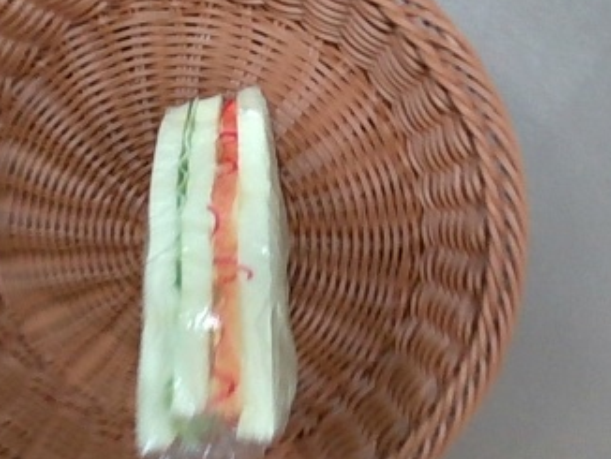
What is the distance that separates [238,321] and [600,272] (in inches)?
7.61

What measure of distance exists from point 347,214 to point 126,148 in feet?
0.357

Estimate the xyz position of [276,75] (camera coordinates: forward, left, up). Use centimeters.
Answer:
(33.2, 1.4, 7.0)

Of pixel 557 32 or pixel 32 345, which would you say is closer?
pixel 557 32

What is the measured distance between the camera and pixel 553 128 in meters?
0.346

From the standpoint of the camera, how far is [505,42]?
1.108ft

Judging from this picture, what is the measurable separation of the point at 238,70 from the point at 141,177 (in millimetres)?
68

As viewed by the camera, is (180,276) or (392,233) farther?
(392,233)

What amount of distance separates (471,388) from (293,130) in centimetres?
13.9

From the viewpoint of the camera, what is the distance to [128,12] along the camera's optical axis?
12.93 inches

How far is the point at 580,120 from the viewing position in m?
0.345

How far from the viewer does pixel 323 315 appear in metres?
0.357

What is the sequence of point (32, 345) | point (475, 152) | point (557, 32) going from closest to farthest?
point (475, 152) < point (557, 32) < point (32, 345)

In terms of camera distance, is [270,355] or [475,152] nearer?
[270,355]

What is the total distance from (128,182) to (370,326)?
136 mm

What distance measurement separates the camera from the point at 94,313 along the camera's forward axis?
36.0 centimetres

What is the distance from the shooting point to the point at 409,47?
29.1 centimetres

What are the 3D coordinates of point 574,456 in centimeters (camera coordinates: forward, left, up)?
(38.4, -13.8, -11.7)

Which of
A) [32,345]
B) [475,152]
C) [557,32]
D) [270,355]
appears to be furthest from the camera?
[32,345]

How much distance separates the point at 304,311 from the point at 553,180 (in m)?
0.133

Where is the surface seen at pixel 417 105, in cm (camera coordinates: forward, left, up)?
(31.7, -4.7, 5.3)

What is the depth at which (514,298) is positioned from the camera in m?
0.305

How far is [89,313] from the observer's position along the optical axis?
0.360 metres
